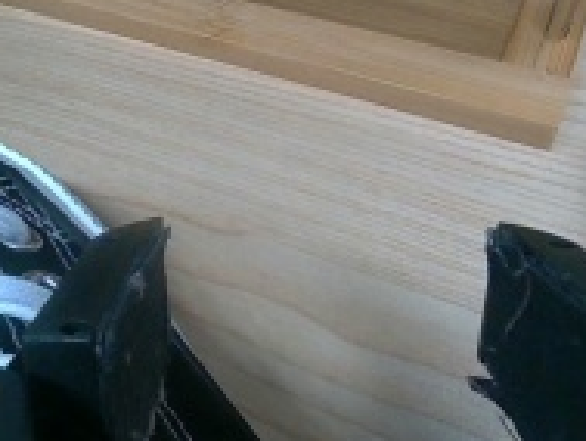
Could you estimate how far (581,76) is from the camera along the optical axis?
0.216 metres

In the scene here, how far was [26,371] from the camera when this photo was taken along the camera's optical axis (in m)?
0.069

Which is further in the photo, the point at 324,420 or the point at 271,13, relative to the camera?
the point at 271,13

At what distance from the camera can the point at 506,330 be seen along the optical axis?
9.5 cm

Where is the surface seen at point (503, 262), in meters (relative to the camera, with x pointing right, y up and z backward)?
(0.030, -0.006, -0.097)

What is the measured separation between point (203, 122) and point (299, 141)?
3.1 centimetres

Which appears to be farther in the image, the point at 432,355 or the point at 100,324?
the point at 432,355

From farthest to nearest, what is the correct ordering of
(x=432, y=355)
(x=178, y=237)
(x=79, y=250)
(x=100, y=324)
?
(x=178, y=237), (x=432, y=355), (x=79, y=250), (x=100, y=324)

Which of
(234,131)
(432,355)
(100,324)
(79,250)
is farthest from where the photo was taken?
(234,131)

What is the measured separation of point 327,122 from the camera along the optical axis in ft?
0.683

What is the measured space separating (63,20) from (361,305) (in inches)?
5.99

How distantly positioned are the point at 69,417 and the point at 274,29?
0.171 meters

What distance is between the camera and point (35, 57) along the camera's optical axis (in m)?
0.230

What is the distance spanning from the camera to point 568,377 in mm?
79

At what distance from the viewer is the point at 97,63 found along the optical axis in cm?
22.6

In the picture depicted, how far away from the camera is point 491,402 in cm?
15.7

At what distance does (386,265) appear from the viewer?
0.179 m

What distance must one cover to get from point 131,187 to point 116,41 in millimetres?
65

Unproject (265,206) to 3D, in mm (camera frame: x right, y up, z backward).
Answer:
(-8, 4, -191)

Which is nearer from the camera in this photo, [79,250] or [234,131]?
[79,250]

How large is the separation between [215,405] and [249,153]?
0.107 m

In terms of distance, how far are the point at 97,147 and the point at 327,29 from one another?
81mm

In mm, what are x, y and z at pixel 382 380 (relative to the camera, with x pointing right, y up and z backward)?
(21, -38, -161)
